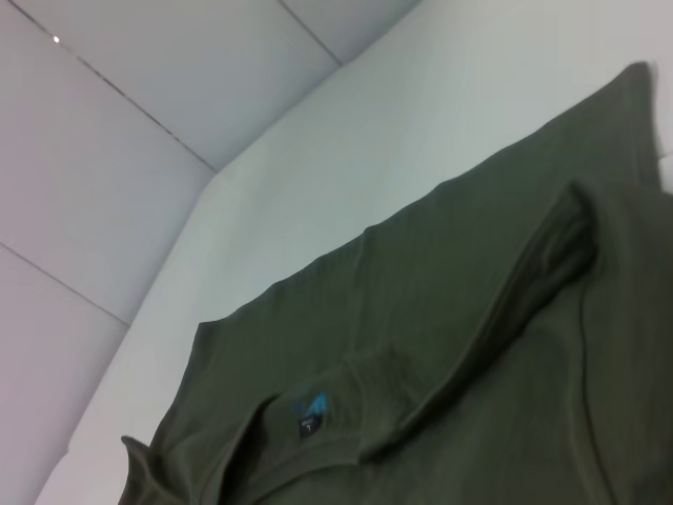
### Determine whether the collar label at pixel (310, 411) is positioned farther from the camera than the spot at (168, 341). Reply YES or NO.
NO.

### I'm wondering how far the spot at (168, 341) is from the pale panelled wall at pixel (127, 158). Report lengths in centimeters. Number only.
47.1

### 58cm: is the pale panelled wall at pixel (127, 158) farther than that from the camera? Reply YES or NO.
YES.

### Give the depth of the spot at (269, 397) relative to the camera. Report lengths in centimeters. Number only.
51.6

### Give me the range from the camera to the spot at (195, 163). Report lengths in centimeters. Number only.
126.8

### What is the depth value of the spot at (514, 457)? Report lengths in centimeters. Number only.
30.3

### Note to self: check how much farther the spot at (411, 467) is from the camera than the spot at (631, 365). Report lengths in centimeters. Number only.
7.1

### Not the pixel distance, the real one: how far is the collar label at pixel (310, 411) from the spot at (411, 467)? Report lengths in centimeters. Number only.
12.6

